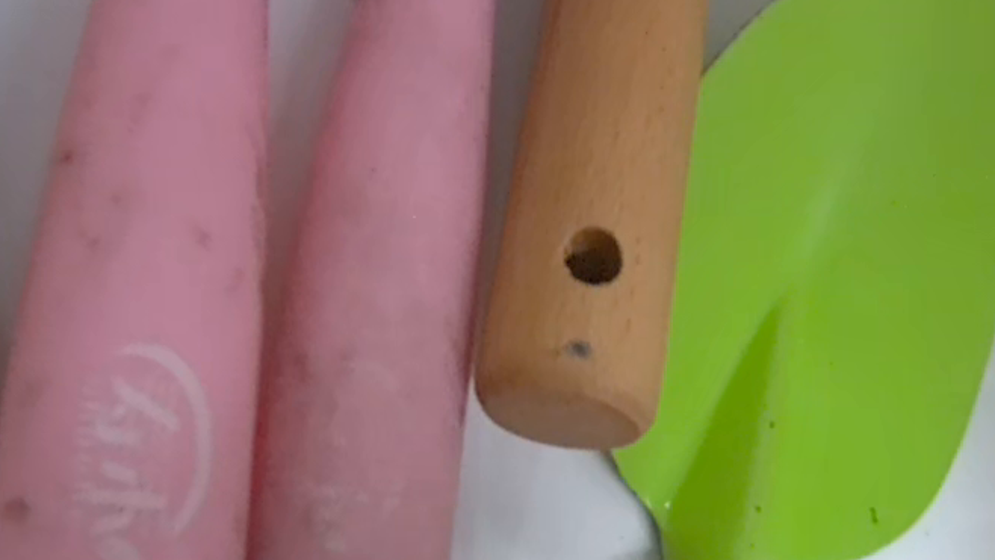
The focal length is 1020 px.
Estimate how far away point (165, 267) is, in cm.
10.2
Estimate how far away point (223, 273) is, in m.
0.11
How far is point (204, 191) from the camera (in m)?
0.11
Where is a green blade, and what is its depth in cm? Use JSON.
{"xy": [843, 250], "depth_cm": 16.3}
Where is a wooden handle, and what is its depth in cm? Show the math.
Location: (570, 350)
Edge pixels: (523, 115), (690, 144)
Apparent size = sqrt((690 - 523)**2 + (144 - 115)**2) = 169 px
Real size ~ 2.1 cm
Distance from the camera = focal length * real size / apparent size = 1020 * 2.1 / 169 = 12.7 cm
